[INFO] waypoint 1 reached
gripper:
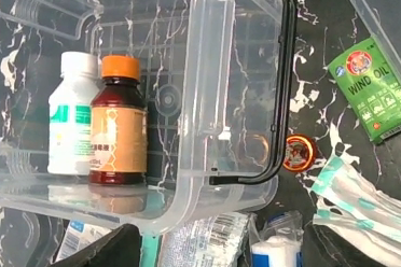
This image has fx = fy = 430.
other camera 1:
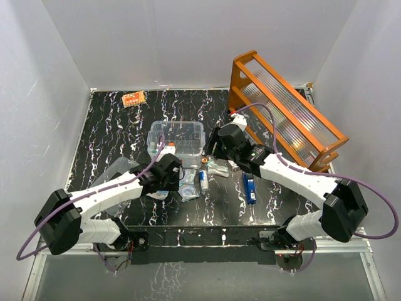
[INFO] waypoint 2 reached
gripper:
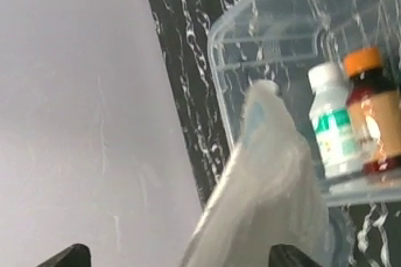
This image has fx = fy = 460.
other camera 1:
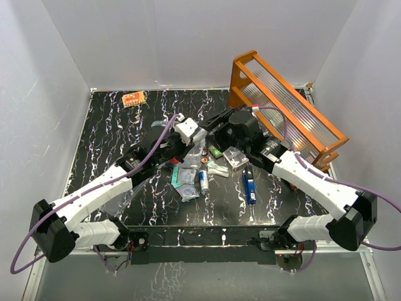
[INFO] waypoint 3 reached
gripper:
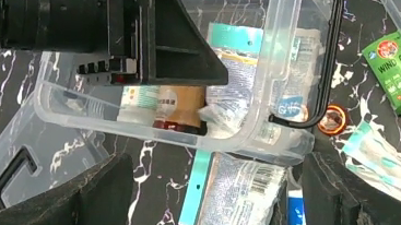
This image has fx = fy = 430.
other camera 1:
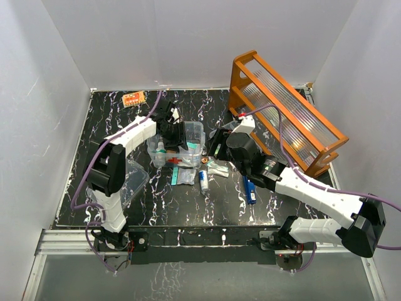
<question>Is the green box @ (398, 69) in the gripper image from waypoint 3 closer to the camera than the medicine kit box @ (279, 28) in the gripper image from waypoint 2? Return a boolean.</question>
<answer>True</answer>
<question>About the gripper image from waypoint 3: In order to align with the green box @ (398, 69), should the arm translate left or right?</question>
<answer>Right</answer>
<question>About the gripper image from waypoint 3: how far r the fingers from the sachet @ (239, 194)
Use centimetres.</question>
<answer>~23.0 centimetres</answer>
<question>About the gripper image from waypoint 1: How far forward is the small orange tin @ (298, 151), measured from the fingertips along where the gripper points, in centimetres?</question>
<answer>~11.8 centimetres</answer>
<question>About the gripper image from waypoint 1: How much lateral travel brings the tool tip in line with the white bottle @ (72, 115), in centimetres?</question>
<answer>12.3 centimetres left</answer>
